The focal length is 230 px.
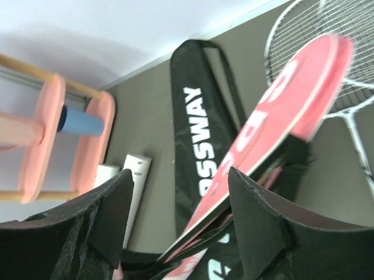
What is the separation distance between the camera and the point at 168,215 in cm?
55.2

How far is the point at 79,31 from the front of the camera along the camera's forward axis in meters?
0.614

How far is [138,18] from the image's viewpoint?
564mm

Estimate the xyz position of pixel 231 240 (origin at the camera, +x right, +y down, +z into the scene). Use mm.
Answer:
(86, 188, 436)

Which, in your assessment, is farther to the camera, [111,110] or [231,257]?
[111,110]

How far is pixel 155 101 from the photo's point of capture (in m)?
0.660

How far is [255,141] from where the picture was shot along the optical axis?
25.5 centimetres

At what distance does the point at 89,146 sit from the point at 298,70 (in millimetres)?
728

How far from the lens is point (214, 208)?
254 mm

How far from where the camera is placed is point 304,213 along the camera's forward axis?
3.23 inches

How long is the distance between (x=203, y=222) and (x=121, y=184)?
0.559 ft

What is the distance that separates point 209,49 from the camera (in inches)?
21.95

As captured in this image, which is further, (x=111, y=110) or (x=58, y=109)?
(x=111, y=110)

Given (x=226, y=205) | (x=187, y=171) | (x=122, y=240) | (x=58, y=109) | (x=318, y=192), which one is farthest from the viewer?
(x=58, y=109)

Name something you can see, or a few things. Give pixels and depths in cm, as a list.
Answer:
- pink bag (292,93): 23.4 cm

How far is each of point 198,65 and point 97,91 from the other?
1.333ft

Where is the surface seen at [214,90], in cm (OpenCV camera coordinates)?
(6.3, -11.8, 52.1)

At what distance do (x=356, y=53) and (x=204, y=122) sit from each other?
0.299m
